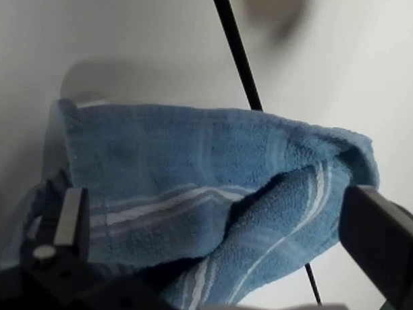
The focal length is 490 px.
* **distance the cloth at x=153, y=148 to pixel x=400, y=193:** 0.405 meters.
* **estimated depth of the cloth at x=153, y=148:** 0.238 meters.
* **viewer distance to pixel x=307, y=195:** 0.285 meters.
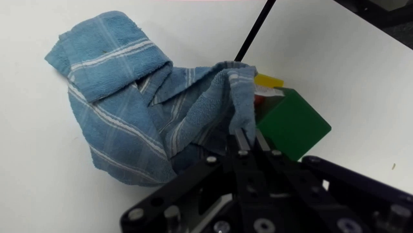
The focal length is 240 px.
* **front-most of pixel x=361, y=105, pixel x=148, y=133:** Pixel x=148, y=133.
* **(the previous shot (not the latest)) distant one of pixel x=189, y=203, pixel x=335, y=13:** Pixel x=335, y=13.
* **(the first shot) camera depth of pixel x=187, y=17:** 0.255 meters.
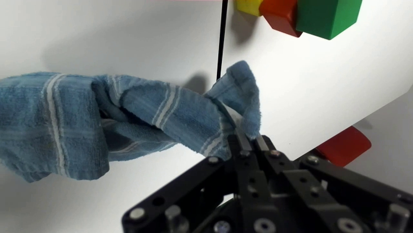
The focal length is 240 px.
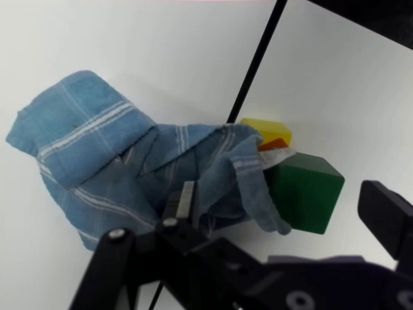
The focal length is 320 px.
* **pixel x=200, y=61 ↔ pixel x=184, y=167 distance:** 0.119 meters.
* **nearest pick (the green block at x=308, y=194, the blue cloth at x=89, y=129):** The green block.
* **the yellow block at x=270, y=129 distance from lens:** 0.327 meters.
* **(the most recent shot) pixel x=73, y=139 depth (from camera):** 0.325 meters.
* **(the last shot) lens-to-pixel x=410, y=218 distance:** 0.123 meters.
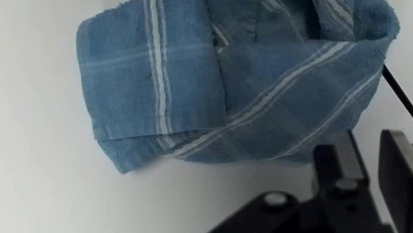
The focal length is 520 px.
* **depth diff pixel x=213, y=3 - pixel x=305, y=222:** 0.260 meters.
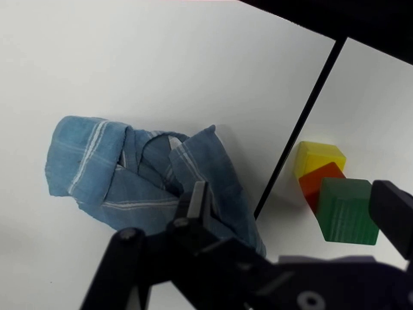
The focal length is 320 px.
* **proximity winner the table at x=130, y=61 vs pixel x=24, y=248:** The table at x=130, y=61.
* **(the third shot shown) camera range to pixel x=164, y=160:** 0.447 meters.
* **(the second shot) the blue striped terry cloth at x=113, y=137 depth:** 0.299 meters.
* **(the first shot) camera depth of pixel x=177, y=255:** 0.237 meters.
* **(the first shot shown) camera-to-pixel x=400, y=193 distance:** 0.570 meters.
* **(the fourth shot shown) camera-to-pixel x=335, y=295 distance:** 0.084 meters.
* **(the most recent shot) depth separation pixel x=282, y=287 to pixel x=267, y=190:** 0.372 meters.
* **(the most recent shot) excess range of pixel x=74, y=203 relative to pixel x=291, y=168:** 0.083 meters.
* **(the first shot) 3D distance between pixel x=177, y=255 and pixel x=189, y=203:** 0.026 meters.
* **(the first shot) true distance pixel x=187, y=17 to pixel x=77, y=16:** 0.064 meters.
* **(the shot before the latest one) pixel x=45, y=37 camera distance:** 0.404 meters.
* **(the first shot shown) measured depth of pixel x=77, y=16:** 0.213 meters.
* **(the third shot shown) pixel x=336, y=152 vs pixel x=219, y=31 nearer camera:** Pixel x=219, y=31.
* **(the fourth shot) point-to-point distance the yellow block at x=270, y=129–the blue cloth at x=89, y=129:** 0.185 meters.
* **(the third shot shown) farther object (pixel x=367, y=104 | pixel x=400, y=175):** Pixel x=400, y=175.
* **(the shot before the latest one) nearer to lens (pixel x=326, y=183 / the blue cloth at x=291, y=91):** Pixel x=326, y=183.
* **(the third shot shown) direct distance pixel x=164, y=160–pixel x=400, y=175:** 1.817 meters.
